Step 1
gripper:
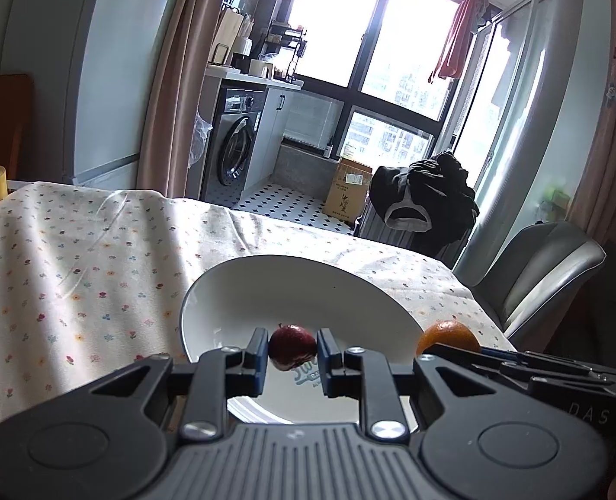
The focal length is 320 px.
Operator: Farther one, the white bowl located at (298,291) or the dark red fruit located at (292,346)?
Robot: the white bowl
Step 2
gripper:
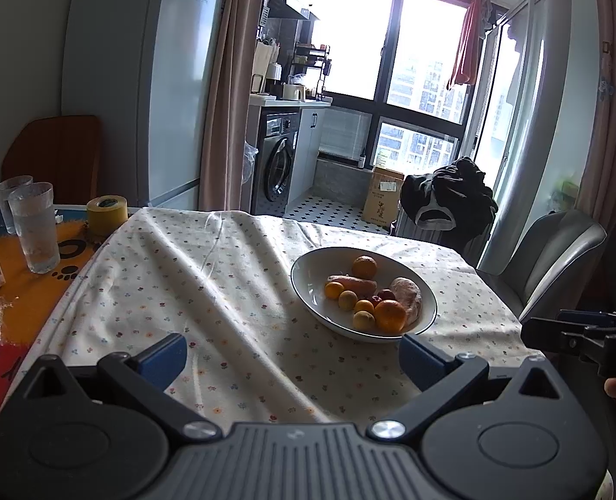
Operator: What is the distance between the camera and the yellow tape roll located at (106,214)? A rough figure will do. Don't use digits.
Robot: forty-seven centimetres
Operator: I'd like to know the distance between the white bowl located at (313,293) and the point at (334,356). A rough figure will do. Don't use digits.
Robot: eleven centimetres
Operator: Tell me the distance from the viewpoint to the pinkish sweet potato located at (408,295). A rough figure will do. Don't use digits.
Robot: forty-three centimetres
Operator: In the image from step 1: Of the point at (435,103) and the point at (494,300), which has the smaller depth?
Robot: the point at (494,300)
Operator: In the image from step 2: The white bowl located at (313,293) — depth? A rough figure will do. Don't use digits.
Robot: forty-three centimetres
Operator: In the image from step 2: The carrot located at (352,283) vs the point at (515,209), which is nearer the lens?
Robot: the carrot located at (352,283)
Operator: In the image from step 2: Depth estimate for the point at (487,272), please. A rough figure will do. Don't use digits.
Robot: one hundred thirty-four centimetres
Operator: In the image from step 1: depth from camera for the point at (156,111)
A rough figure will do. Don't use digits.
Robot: ninety-six centimetres
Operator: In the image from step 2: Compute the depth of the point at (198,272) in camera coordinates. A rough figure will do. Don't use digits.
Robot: forty-two centimetres
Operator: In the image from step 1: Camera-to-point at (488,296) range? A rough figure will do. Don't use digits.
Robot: one hundred twelve centimetres
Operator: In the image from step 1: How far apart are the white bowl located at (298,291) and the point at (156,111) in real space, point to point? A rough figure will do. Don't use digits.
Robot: ninety-nine centimetres
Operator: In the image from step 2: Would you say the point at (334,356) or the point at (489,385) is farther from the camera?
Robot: the point at (334,356)
